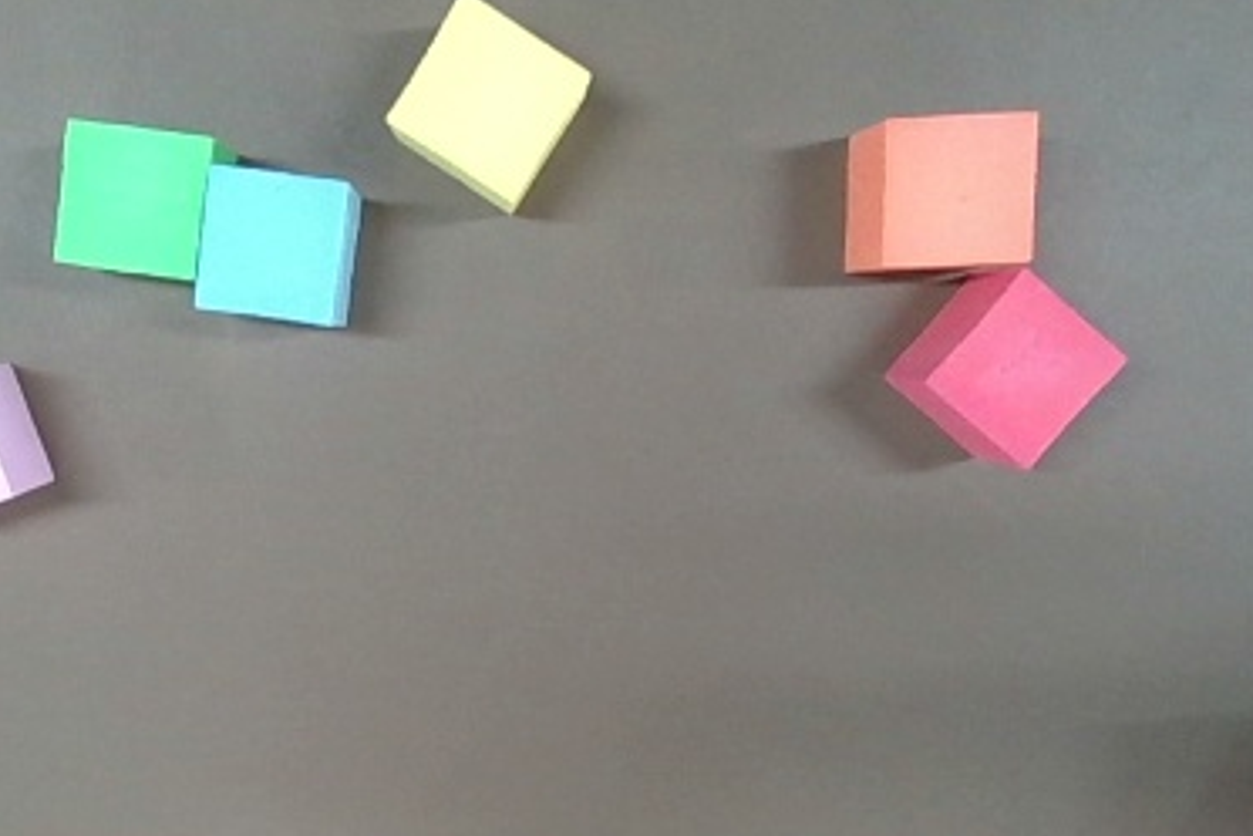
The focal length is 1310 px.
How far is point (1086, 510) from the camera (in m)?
0.614
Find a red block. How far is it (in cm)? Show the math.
Position in the image: (1008, 365)
Edge pixels: (941, 310), (1070, 423)
Size in the image = √((1070 − 941)² + (423 − 310)²) = 171 px
True size ≈ 7.4 cm
Distance = focal length × true size ÷ size in the image = 1310 × 7.4 ÷ 171 = 56.7 cm
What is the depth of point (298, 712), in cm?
64.9
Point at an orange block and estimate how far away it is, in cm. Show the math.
Position in the image: (941, 183)
Edge pixels: (850, 192), (1035, 192)
Size in the image = 1035 − 850 = 185 px
True size ≈ 7.3 cm
Distance = focal length × true size ÷ size in the image = 1310 × 7.3 ÷ 185 = 51.7 cm
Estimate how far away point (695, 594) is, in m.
0.629
